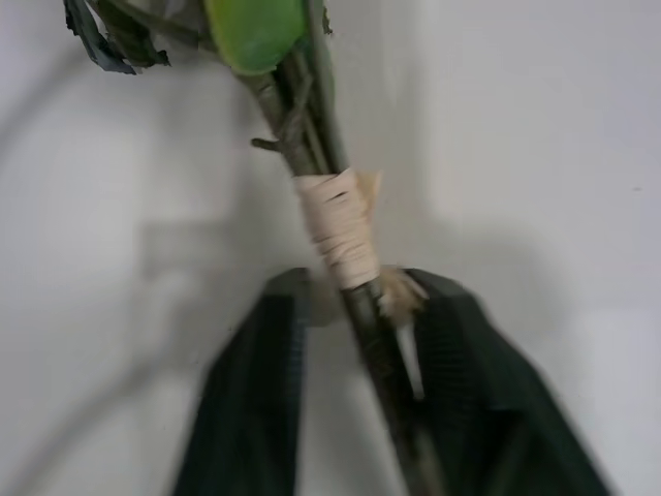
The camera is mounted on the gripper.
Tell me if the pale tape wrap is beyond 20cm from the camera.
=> No.
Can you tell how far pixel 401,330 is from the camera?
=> 9.4cm.
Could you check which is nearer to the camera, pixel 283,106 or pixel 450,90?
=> Pixel 283,106.
